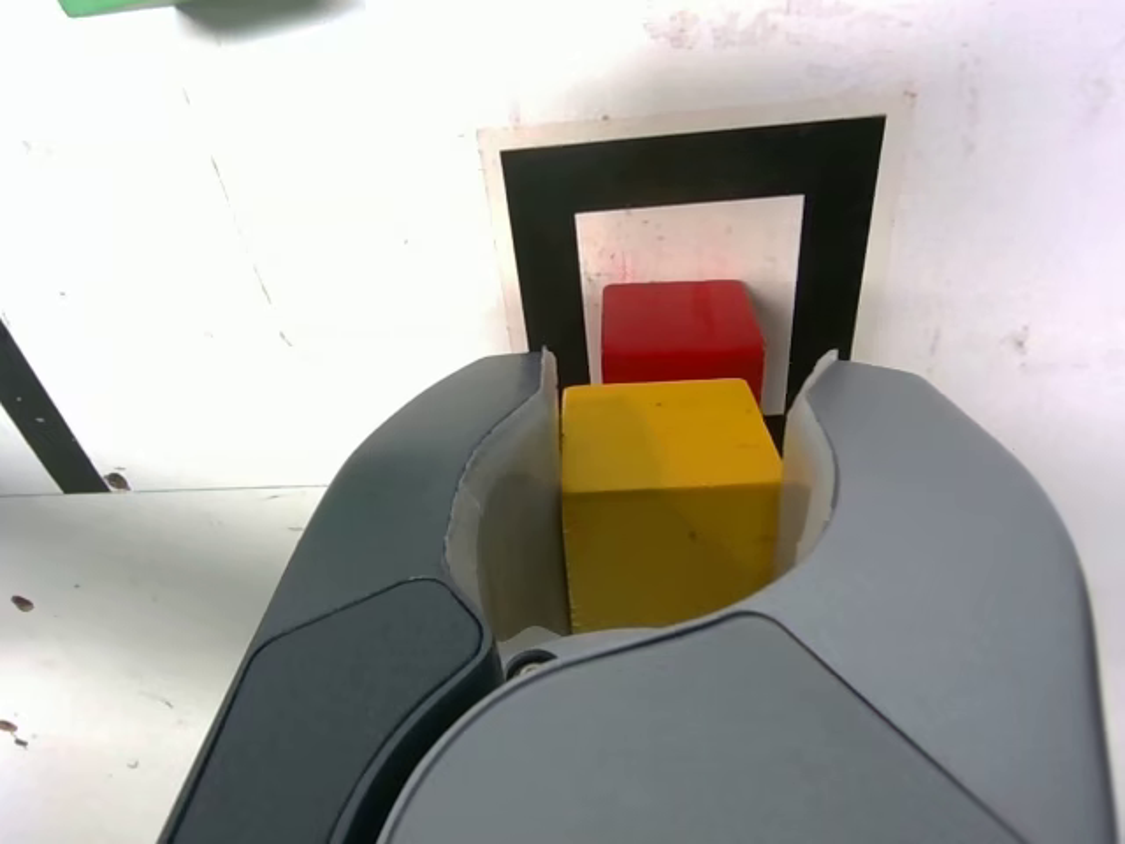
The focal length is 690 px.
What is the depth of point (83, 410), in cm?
23.9
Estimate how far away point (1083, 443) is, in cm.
21.9
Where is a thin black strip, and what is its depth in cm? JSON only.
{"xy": [25, 400], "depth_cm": 23.8}
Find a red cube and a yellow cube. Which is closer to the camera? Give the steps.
Red cube: pixel (670, 329), depth: about 17.5 cm
Yellow cube: pixel (677, 517), depth: about 11.7 cm
Comparison: 11.7 < 17.5
Closer: yellow cube
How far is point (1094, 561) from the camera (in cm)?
24.6
